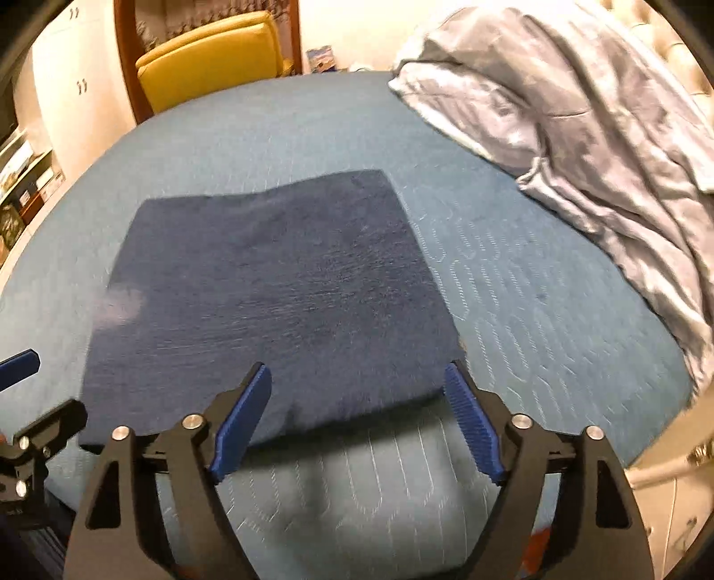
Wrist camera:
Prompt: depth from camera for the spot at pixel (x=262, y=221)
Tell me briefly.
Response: The depth is 0.230 metres.

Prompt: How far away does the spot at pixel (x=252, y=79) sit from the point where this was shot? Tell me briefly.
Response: About 1.046 metres from the camera.

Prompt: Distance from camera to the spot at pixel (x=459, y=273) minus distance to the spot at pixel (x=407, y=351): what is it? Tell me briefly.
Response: Close to 0.090 metres.

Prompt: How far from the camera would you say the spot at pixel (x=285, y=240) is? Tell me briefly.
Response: Maybe 0.217 metres.

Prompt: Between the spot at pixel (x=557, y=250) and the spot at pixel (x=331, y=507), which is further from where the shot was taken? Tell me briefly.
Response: the spot at pixel (x=557, y=250)

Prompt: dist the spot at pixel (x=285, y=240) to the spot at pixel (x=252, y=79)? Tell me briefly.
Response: Close to 1.491 metres.

